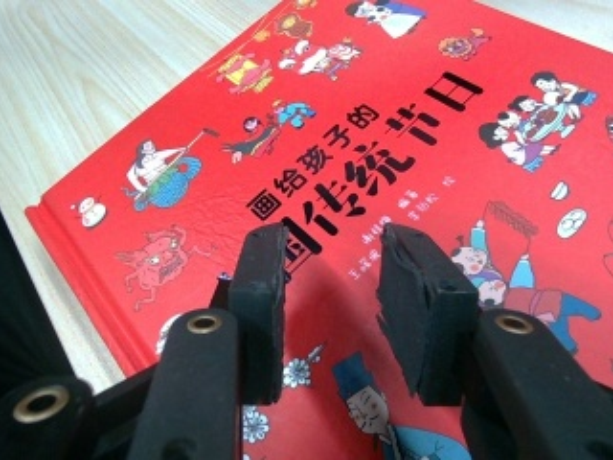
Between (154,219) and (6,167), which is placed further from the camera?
(6,167)

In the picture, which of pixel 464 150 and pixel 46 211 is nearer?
pixel 464 150

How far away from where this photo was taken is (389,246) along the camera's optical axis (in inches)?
3.42

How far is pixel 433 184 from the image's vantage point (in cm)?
12.3

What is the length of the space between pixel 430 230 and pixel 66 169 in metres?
0.18

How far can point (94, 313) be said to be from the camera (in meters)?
0.13

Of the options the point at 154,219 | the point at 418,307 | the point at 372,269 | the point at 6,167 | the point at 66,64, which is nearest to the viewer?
the point at 418,307

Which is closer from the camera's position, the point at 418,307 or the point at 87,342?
the point at 418,307

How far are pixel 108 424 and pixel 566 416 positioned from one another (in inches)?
2.45

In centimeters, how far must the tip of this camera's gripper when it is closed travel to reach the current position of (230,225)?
3.6

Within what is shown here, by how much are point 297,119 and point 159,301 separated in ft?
0.25

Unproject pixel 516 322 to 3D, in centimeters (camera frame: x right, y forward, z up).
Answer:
(3.4, 6.9, -1.5)

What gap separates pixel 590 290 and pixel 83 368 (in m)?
0.16

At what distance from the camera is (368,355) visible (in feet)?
0.34

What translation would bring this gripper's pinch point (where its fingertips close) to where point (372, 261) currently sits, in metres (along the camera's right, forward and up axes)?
(0.012, 0.004, -0.003)

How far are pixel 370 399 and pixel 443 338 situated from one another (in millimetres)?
39

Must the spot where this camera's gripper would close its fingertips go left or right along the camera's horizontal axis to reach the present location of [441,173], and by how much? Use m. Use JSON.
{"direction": "right", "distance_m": 0.034}

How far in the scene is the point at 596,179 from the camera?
0.373 ft

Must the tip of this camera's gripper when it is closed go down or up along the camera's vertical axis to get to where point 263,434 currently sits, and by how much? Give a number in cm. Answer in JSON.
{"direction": "down", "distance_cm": 4.4}

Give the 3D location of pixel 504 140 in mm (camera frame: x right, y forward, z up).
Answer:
(59, 125, 27)

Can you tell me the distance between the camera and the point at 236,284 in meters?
0.07

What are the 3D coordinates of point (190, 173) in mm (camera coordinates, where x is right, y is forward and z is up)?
(-41, 144, 20)

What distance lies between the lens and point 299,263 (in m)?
0.12

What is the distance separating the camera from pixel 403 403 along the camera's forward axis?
0.324ft

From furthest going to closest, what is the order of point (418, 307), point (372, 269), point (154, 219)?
1. point (154, 219)
2. point (372, 269)
3. point (418, 307)

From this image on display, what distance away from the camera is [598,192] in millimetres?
112

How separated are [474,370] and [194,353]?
0.146 feet
